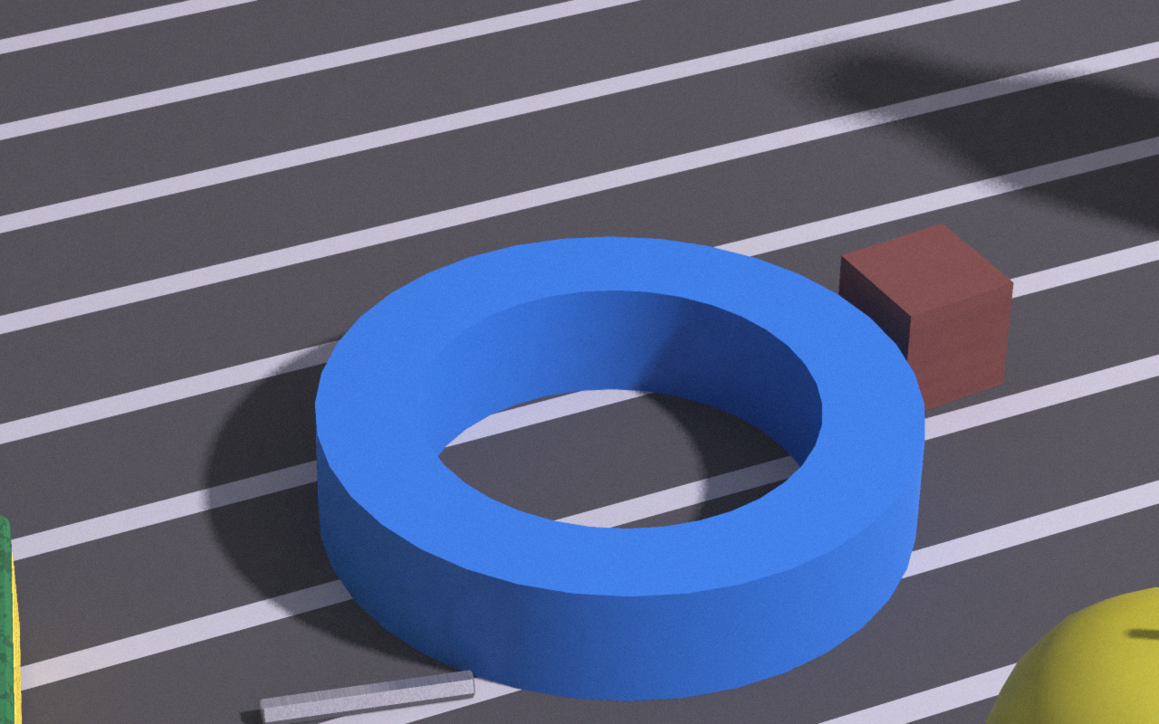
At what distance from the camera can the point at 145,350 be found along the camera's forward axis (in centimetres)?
71.2

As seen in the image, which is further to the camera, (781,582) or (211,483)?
(211,483)

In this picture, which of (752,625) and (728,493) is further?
(728,493)

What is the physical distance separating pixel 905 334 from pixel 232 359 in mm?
136

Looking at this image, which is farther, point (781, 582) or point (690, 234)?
point (690, 234)

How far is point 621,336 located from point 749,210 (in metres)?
0.074

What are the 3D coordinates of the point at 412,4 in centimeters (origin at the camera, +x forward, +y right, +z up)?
(83.0, -3.9, 8.5)

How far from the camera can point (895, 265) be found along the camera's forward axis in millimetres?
698

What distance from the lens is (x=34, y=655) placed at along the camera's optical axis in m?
0.634

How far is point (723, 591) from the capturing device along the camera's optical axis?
0.615m

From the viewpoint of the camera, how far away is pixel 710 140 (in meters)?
0.782

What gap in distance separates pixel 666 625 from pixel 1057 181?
0.197 m

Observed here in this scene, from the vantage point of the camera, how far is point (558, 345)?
27.37 inches

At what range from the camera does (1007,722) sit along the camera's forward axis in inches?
21.92

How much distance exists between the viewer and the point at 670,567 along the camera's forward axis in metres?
0.619

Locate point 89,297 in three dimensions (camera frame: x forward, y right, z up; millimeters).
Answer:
(728, -102, 13)

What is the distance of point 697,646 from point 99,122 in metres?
0.232
